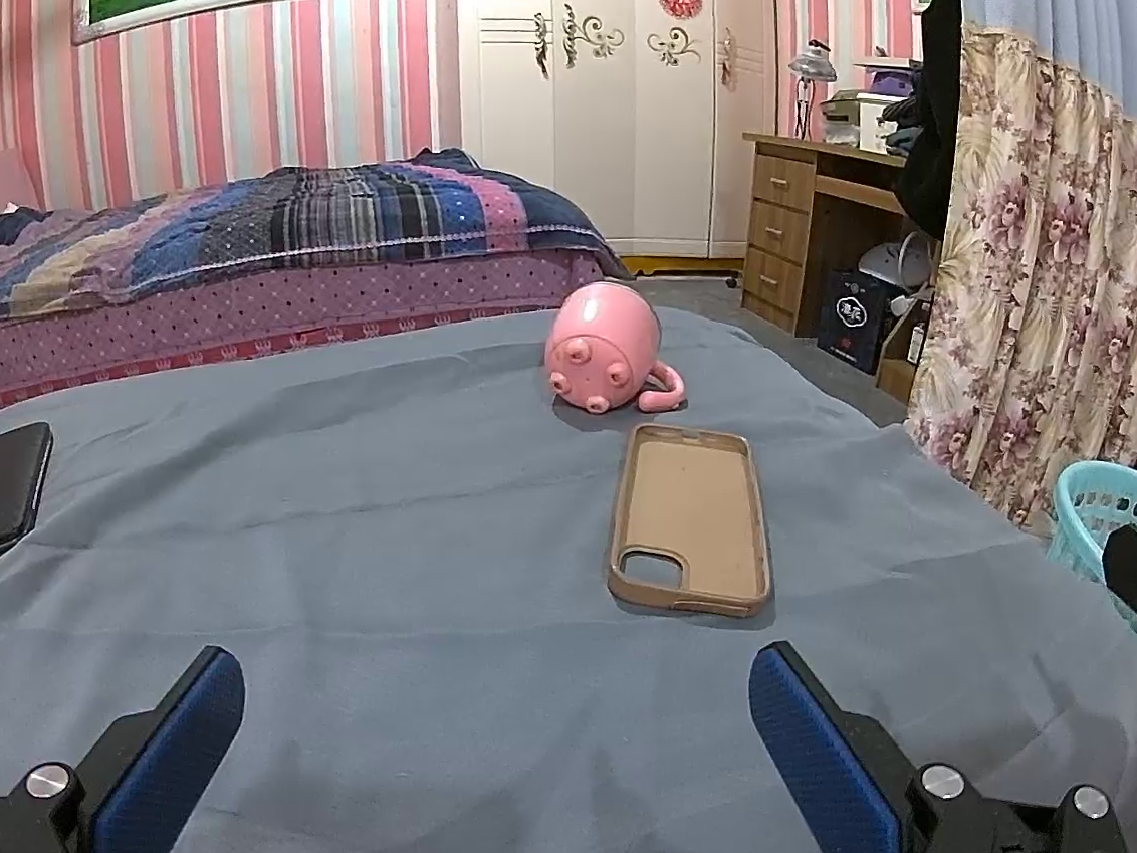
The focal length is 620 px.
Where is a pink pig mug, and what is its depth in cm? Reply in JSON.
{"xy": [602, 345], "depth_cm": 39.2}
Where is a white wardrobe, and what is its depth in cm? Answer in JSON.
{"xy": [619, 49], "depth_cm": 221.1}
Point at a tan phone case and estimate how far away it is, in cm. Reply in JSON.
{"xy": [691, 489], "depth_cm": 32.9}
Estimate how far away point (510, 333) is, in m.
0.515
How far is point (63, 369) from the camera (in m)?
1.103
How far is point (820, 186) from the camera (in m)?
1.763
